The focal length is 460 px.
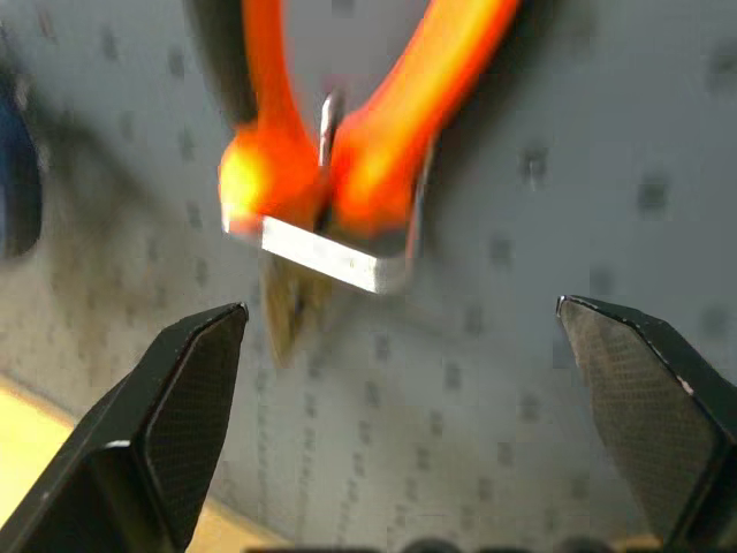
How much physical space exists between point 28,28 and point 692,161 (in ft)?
0.61

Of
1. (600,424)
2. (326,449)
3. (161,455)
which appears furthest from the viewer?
(326,449)

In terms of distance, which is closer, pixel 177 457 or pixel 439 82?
pixel 177 457

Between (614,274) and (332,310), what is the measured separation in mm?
83

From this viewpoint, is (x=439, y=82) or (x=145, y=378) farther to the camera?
(x=439, y=82)

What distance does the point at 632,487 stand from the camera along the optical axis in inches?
3.09

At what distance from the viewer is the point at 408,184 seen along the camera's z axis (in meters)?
0.11

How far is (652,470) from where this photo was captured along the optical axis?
0.07m

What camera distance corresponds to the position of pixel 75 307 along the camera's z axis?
0.22 metres

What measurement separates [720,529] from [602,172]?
2.74 inches

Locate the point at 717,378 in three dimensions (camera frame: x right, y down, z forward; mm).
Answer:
(53, 15, 67)

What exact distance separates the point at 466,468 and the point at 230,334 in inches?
4.75

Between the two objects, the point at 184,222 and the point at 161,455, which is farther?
the point at 184,222

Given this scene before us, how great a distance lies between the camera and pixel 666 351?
7.2 cm

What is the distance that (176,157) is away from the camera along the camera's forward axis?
14.0 cm

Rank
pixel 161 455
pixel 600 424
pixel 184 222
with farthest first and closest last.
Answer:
1. pixel 184 222
2. pixel 600 424
3. pixel 161 455

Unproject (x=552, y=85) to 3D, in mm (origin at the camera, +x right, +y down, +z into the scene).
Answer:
(40, -40, 95)

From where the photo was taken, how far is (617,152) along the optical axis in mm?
97

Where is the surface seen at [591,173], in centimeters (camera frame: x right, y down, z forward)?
(5.1, -2.3, 10.1)

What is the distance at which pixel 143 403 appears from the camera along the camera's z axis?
2.52 inches

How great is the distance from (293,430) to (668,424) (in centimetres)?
16.3

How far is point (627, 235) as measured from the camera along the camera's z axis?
0.11 m

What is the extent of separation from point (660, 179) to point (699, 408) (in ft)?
0.18
